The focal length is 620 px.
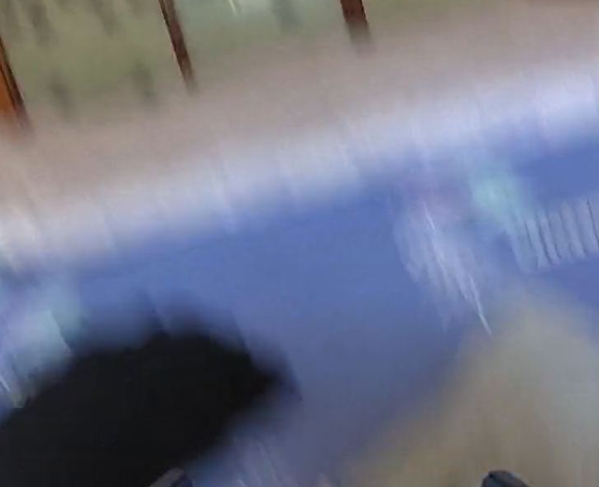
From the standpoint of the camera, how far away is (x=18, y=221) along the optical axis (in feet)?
2.947

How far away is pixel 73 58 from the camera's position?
6.326ft

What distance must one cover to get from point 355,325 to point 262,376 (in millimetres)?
114

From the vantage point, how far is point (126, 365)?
1.650 feet

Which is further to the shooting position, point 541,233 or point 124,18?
point 124,18

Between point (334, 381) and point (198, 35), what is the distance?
174.3cm

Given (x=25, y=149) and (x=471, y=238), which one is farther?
(x=25, y=149)

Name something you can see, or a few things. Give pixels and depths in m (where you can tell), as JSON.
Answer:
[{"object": "pants", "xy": [578, 417]}, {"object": "blue bed sheet", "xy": [347, 268], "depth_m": 0.660}, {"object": "black garment", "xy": [115, 426], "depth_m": 0.441}]

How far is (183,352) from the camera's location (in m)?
0.503

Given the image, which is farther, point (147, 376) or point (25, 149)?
point (25, 149)

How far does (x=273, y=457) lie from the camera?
42.4cm

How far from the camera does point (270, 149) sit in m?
0.920

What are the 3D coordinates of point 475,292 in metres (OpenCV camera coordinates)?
(0.162, 0.043, 0.549)

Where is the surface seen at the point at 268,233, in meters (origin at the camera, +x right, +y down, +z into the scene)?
(-0.041, -0.013, 0.810)

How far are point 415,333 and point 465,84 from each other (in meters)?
0.573

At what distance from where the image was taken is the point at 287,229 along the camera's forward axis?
2.654 feet

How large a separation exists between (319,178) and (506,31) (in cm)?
64.6

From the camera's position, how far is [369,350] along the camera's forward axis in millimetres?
514
